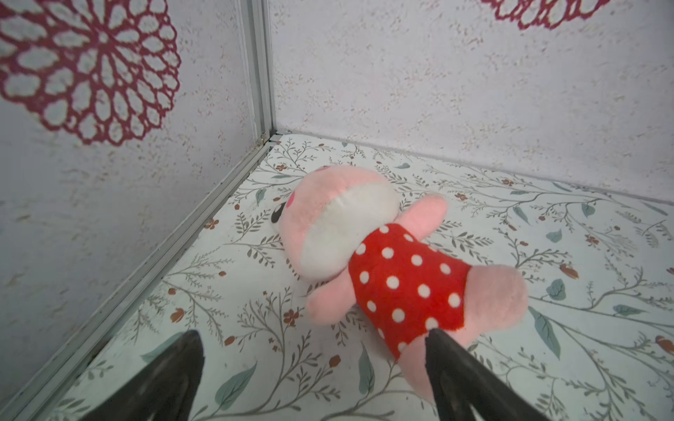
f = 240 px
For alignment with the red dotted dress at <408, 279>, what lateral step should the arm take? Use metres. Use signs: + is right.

0.06

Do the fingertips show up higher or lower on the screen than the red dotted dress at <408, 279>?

lower

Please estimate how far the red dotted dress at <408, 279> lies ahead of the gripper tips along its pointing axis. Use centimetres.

6

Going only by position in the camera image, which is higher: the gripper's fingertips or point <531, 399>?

the gripper's fingertips

